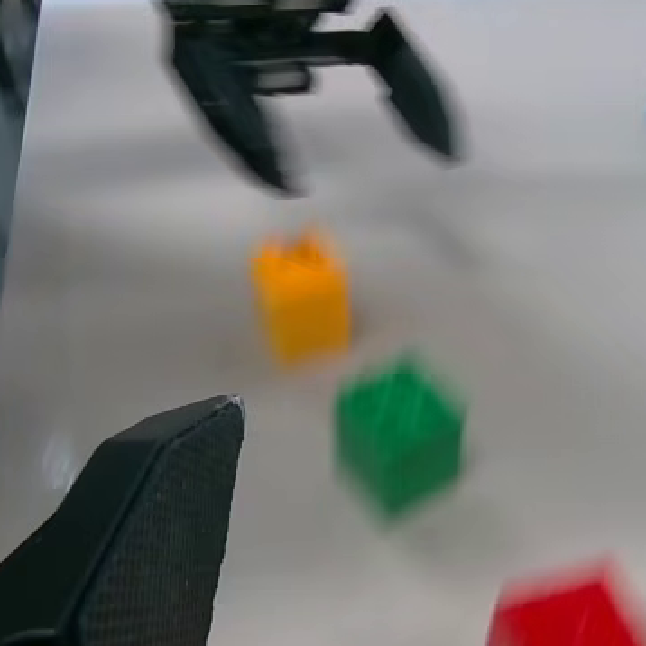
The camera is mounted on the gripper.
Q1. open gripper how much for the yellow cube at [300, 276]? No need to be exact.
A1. around 33 millimeters

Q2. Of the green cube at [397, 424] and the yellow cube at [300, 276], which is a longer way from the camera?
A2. the yellow cube

